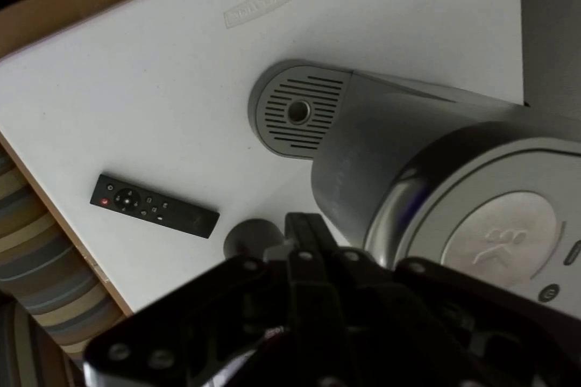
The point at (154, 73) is 0.000 meters above the table.
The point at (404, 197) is 0.298 meters above the table.
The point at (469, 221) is 0.310 meters above the table.
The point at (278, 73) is 0.019 meters above the table.
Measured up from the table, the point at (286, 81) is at 0.019 meters.
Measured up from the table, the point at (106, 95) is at 0.000 meters.
